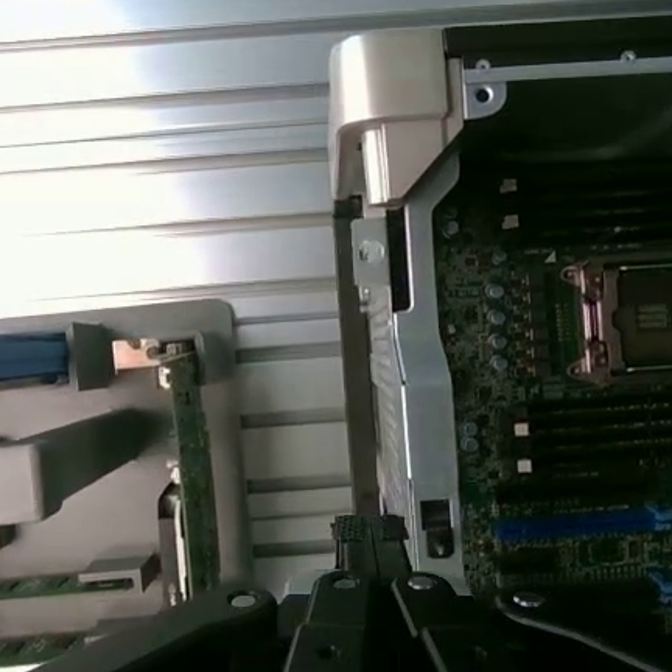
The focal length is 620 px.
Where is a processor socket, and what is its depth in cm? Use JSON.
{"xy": [652, 305], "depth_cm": 35.2}
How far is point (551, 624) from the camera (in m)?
0.091
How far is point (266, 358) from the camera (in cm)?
37.1
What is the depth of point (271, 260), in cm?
37.1
